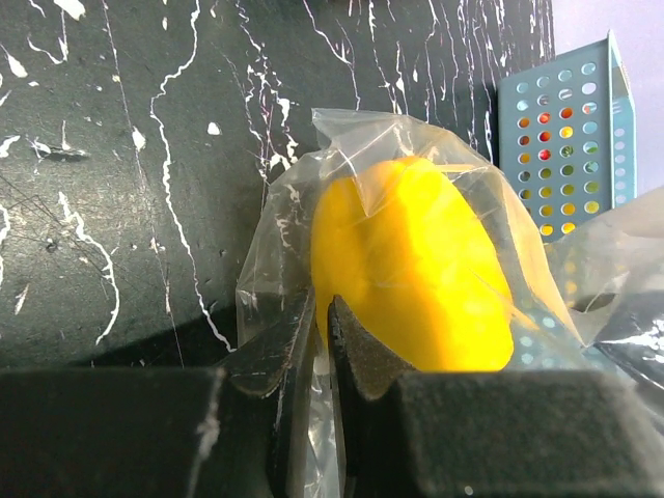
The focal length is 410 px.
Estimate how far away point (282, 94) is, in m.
0.16
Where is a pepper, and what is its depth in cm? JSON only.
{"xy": [402, 248], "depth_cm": 13.5}
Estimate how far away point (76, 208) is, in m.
0.10
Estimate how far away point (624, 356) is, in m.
0.15
